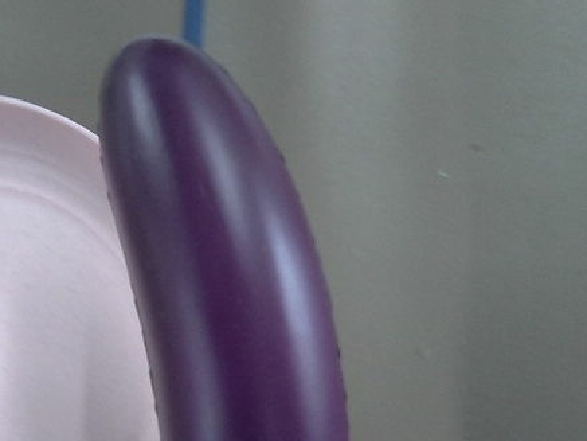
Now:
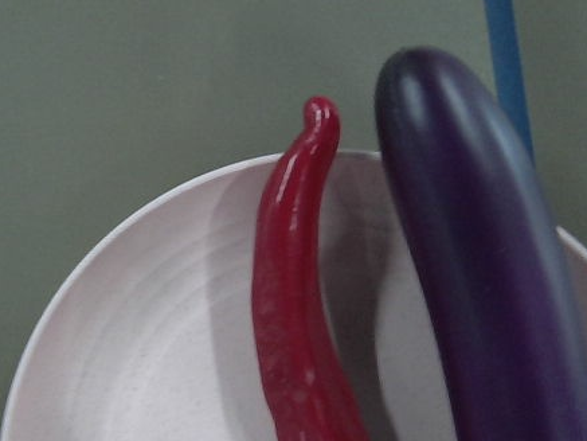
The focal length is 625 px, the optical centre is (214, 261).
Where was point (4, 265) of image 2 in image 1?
out of view
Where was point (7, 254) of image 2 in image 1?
out of view
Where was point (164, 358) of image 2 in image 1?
out of view
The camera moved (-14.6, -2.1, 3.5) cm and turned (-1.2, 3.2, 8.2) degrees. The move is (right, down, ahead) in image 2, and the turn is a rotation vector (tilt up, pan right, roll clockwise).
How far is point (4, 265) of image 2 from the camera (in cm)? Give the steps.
Match in image 1: out of view, so can't triangulate
Estimated depth ≈ 24.7 cm
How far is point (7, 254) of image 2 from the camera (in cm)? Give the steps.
Match in image 1: out of view, so can't triangulate
Estimated depth ≈ 24.8 cm
